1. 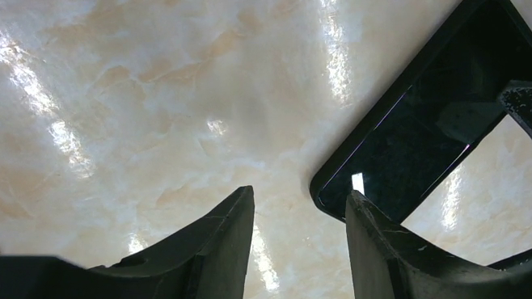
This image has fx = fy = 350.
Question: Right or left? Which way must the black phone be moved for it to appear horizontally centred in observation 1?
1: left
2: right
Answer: 1

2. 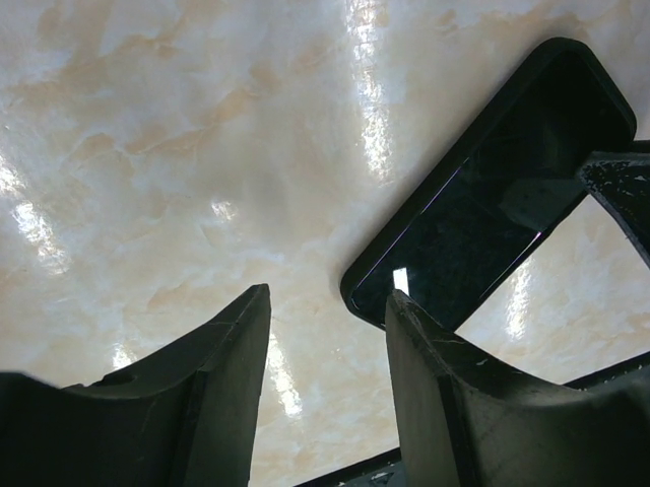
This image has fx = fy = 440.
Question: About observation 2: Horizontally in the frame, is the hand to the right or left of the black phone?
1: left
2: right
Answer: 1

